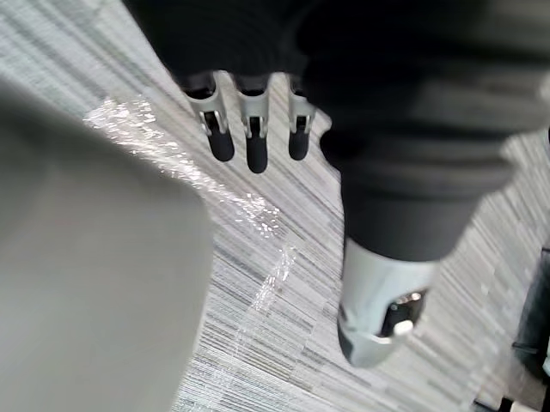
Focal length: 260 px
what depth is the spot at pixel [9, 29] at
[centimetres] 41.0 cm
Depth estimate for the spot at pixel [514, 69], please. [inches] 1.8 in
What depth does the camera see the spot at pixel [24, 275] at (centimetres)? 11.0 cm
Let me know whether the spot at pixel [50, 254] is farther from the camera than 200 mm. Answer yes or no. No
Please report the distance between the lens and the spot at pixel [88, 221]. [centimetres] 12.9 cm
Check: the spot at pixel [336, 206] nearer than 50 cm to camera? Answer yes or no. No
